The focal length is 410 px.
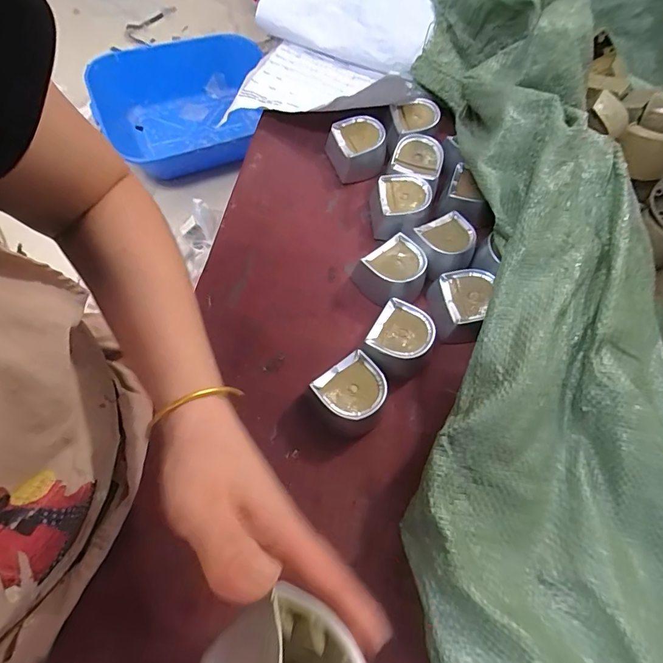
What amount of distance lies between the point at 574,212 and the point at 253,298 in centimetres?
30.3

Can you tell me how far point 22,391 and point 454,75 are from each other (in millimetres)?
561

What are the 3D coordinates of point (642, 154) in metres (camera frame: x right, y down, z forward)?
(0.372, -0.212, 0.485)

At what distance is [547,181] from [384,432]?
254 millimetres

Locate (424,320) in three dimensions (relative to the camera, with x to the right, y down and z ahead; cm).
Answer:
(8.6, -1.0, 37.5)

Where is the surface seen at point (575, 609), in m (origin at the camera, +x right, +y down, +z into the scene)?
(0.169, 0.192, 0.281)

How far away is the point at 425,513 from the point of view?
11.27 inches

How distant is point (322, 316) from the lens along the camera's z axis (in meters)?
0.420

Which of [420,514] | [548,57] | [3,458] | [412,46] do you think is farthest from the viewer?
[412,46]

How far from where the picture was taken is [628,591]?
274mm

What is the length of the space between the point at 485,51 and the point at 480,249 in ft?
1.005

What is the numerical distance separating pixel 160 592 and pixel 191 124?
1522mm

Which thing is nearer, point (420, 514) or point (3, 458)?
point (3, 458)

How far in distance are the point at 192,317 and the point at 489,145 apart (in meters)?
0.310

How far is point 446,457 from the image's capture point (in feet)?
0.979

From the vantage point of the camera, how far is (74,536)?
0.270 metres

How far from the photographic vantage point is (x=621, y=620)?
0.265 meters

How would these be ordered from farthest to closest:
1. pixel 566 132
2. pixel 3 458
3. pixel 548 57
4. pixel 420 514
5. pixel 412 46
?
pixel 412 46
pixel 548 57
pixel 566 132
pixel 420 514
pixel 3 458

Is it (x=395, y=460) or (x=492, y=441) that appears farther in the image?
(x=395, y=460)

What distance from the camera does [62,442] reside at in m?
0.228

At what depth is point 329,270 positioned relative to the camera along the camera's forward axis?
1.442 feet

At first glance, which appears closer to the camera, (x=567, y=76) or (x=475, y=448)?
(x=475, y=448)

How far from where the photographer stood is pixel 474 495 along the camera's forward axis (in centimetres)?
30.2
